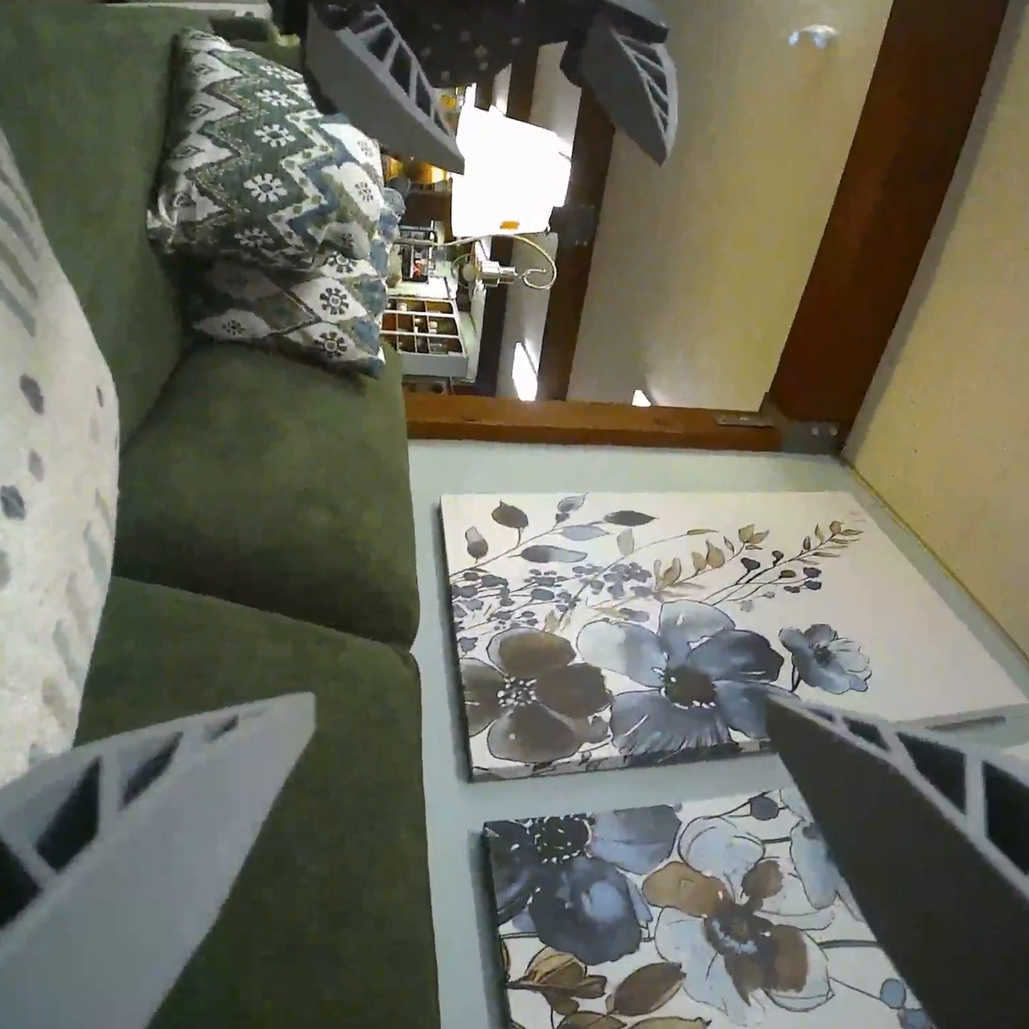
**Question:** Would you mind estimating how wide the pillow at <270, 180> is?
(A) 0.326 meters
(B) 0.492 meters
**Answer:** A

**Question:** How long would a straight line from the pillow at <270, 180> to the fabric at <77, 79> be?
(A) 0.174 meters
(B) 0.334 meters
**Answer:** B

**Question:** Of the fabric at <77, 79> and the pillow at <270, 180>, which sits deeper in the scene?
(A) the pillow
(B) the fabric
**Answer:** A

